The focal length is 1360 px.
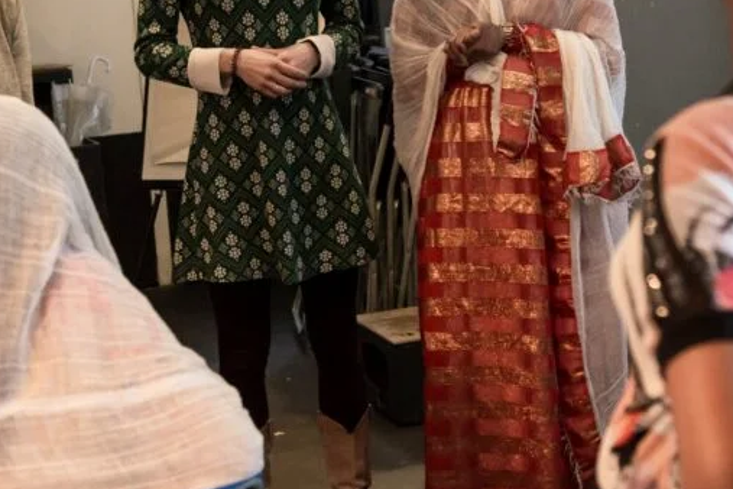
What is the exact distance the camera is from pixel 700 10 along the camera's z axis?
10.3 feet

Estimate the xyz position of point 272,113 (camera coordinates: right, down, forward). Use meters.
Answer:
(-0.17, -0.24, 2.50)

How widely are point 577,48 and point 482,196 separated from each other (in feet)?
1.06

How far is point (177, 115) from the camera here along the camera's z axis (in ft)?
13.2

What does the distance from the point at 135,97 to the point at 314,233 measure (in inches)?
108

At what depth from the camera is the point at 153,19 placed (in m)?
2.53

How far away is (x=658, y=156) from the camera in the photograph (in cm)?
80

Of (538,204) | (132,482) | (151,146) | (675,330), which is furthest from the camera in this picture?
(151,146)

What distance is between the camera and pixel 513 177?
8.07ft

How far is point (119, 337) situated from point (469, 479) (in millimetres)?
1348

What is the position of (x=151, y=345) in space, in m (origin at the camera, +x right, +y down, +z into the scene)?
(-0.21, 0.10, 1.37)

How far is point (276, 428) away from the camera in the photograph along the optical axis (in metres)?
3.66

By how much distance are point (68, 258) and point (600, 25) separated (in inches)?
56.5

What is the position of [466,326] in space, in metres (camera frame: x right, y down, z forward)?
(0.19, 0.15, 2.53)

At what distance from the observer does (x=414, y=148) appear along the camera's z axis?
2.60 metres

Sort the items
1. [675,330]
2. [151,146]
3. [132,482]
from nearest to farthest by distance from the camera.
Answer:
1. [675,330]
2. [132,482]
3. [151,146]

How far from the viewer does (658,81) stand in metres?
3.15

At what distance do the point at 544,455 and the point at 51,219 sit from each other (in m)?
1.37

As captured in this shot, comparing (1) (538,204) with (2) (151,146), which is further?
(2) (151,146)

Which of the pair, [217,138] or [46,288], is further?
[217,138]

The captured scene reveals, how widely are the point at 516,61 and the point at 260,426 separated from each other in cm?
82

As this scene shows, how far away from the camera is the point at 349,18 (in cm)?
264

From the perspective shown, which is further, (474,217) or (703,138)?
(474,217)
